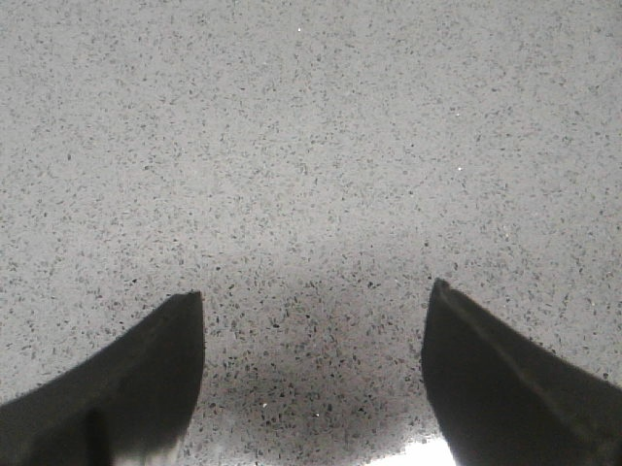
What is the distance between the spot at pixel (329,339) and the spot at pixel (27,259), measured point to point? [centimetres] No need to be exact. 18 cm
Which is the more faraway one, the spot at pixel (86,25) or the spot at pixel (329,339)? The spot at pixel (86,25)
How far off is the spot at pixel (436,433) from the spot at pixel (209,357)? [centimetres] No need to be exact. 12 cm
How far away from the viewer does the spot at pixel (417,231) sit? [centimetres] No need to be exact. 28 cm
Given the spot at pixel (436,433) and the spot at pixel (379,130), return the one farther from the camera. The spot at pixel (379,130)
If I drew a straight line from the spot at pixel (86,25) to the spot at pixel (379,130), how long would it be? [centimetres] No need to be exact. 22 cm
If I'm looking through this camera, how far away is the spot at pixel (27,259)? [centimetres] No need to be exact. 27 cm
